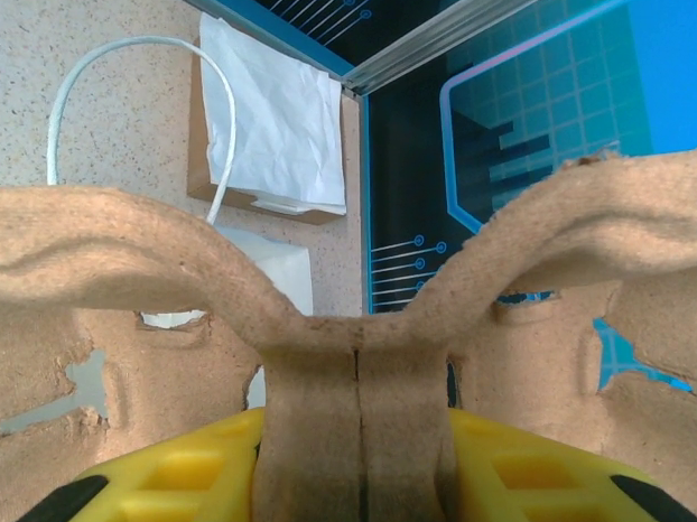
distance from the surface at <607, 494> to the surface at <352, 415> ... 3.5 cm
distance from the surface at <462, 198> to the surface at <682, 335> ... 56.8 cm
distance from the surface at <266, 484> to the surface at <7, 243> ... 5.3 cm
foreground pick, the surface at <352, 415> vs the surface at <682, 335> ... the surface at <352, 415>
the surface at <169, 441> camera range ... 7.3 cm
